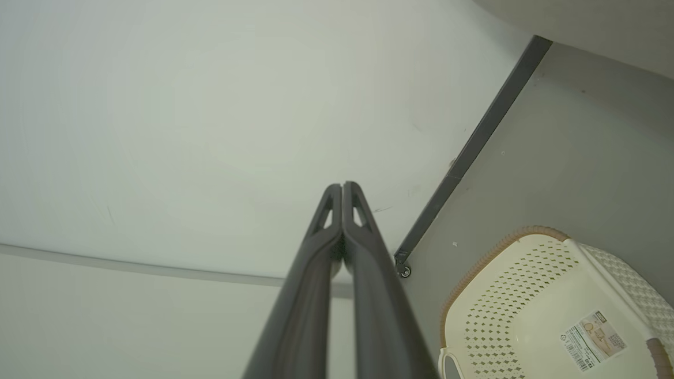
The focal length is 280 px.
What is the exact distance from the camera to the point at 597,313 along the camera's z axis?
38.8 cm

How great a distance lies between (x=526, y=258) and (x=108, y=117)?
0.764 metres

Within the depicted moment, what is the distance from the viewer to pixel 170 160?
1.991 feet

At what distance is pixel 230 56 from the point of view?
510mm

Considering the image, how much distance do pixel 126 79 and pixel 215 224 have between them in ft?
1.219

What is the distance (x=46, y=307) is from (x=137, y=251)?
226 mm

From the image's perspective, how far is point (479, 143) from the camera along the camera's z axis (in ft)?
2.180

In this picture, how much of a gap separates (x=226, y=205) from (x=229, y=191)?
0.046 metres

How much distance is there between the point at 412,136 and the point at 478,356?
1.503ft

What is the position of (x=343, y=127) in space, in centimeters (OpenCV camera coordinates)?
(1.4, -13.4, 61.7)

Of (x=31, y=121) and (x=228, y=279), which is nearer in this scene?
(x=31, y=121)

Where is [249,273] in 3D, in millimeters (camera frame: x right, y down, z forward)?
(-266, 255, 850)

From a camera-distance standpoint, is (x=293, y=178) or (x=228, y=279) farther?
(x=228, y=279)

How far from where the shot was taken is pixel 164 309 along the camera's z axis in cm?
77.4

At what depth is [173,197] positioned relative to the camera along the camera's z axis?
2.174ft

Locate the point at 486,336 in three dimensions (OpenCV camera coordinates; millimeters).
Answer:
(275, 269, 509)

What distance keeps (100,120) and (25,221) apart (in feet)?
1.239

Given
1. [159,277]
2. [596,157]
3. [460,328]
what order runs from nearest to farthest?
1. [596,157]
2. [460,328]
3. [159,277]

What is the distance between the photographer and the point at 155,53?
1.595ft

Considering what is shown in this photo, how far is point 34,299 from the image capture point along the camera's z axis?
2.043ft

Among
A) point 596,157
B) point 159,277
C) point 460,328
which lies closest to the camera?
point 596,157

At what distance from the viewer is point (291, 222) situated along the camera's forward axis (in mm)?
753

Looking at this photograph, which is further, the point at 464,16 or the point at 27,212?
the point at 27,212
